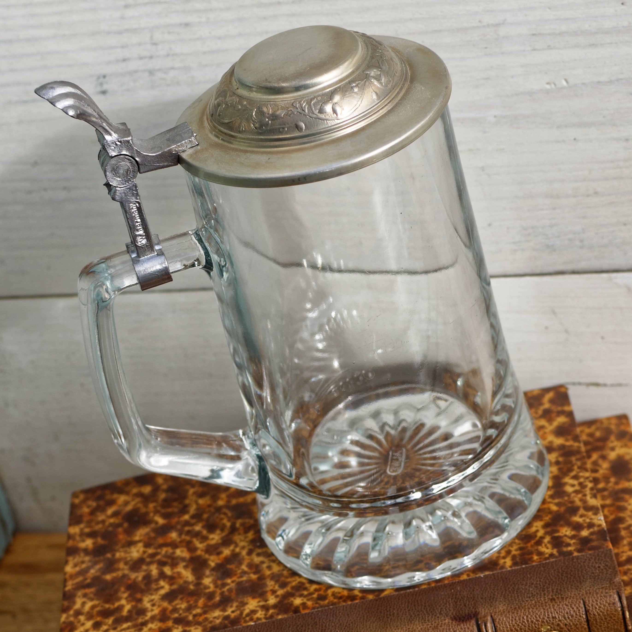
object width the glass beer stein: 130 mm
the glass handle grasp width: 59 mm
viewer distance to the fluted glass base: 371 mm
length estimate for the fluted glass base: 92 mm
the glass beer stein observed depth: 360 mm
